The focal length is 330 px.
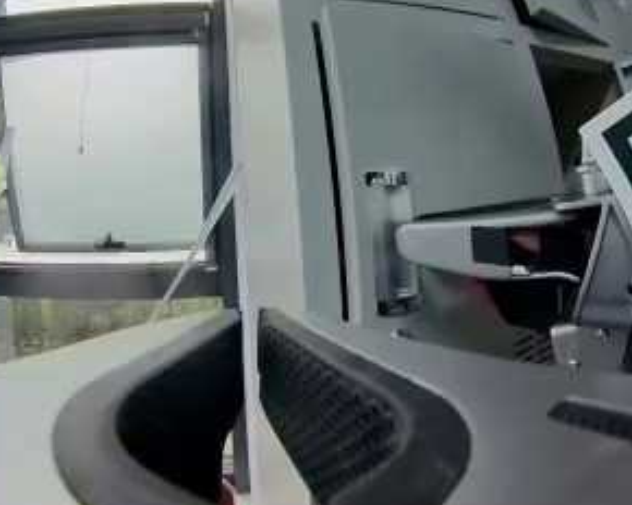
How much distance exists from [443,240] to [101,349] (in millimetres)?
180

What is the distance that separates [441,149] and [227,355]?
0.873 ft

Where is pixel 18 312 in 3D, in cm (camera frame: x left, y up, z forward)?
(99.5, -28.3, 89.9)

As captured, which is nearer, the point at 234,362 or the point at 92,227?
the point at 234,362

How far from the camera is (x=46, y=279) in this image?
0.811 meters

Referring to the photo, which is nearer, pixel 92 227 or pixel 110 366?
pixel 110 366

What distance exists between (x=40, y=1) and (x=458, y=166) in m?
1.483

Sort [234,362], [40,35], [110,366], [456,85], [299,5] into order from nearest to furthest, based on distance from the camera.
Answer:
[110,366] < [234,362] < [299,5] < [456,85] < [40,35]

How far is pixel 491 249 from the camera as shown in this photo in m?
0.176

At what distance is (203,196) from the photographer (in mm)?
1002

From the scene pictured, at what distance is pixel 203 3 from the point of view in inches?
33.32

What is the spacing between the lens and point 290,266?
0.295 meters

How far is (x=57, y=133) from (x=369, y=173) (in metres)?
1.185

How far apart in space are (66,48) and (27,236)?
725 mm

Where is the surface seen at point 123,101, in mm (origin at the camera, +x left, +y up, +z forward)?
(667, 500, 925)

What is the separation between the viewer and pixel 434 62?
289 millimetres

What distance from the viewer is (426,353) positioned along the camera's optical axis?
8.8 centimetres

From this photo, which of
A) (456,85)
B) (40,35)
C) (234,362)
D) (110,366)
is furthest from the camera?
(40,35)

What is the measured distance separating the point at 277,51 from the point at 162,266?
80.0 cm

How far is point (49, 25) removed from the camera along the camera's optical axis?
68.2cm

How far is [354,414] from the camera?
8.0 cm

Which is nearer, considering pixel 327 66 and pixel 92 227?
pixel 327 66

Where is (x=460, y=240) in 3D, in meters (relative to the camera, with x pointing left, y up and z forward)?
(-0.082, 0.004, 0.189)
